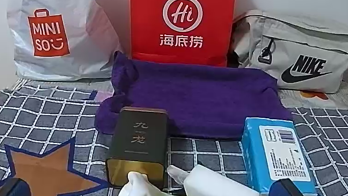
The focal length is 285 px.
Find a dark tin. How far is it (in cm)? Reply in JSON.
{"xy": [139, 149], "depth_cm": 38.5}
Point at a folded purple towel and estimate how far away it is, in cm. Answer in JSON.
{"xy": [192, 95], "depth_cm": 60.5}
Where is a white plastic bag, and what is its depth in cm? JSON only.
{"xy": [58, 14], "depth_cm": 51.7}
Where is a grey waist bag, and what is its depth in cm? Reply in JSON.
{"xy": [298, 49], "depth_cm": 60.1}
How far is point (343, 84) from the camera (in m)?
0.70
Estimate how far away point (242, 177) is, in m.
0.42
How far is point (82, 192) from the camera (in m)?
0.39
